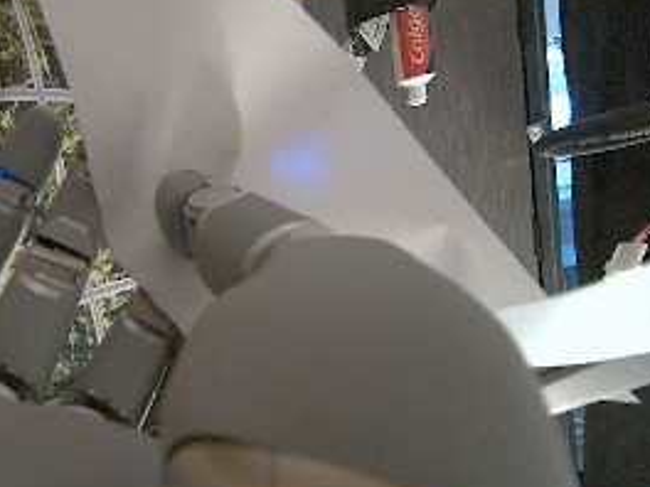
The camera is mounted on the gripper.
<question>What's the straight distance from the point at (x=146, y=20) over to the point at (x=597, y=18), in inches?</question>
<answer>It comes to 78.6 inches.</answer>
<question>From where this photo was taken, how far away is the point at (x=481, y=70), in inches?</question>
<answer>Around 76.6 inches.</answer>
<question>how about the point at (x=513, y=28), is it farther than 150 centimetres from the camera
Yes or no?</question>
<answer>Yes</answer>
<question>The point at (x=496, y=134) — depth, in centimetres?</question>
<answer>197.3 centimetres or so.</answer>
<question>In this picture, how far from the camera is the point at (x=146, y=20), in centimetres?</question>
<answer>The camera is 12.7 centimetres from the point at (x=146, y=20).</answer>
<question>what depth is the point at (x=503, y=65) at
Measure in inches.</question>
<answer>77.2 inches from the camera.</answer>
